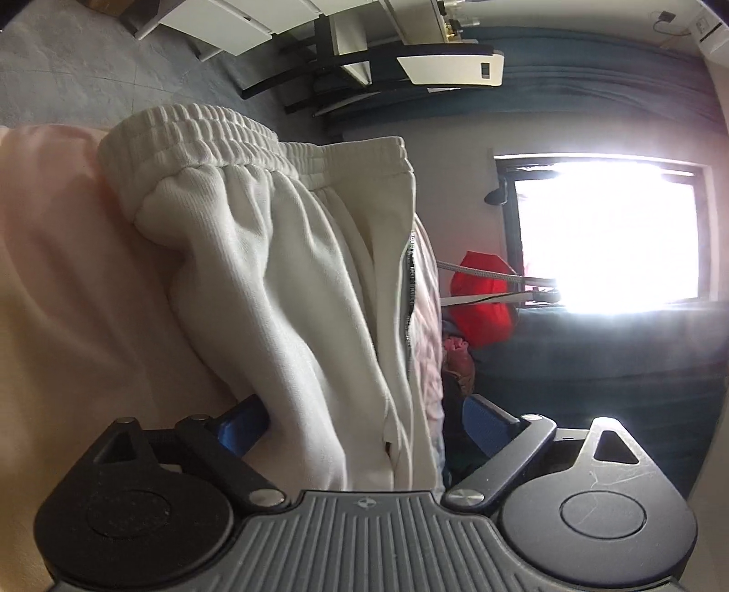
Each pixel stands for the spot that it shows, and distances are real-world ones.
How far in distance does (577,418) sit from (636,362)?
0.480m

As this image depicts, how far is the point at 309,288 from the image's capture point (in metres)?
0.214

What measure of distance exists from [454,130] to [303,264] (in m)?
1.727

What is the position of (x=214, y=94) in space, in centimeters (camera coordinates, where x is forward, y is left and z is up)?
(91.8, 54.3, 79.0)

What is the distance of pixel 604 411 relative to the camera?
1565 mm

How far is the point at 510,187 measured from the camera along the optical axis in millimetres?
1622

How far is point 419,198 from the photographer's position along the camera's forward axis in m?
1.696

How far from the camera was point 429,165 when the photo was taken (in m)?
1.644

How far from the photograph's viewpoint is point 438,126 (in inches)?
62.10

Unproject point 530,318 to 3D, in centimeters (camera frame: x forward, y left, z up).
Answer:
(160.2, -82.5, -0.6)

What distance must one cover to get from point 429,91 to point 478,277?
96.4 cm

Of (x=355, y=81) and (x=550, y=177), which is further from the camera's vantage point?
(x=550, y=177)

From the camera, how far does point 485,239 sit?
165.8cm

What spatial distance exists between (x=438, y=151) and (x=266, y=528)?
1.850 metres

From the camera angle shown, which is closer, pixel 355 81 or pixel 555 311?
pixel 355 81

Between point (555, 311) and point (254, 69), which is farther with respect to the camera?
point (555, 311)

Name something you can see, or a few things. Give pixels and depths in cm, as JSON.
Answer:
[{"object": "cream trousers", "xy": [291, 291], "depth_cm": 20.7}]

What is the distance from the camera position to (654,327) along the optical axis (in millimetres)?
1368
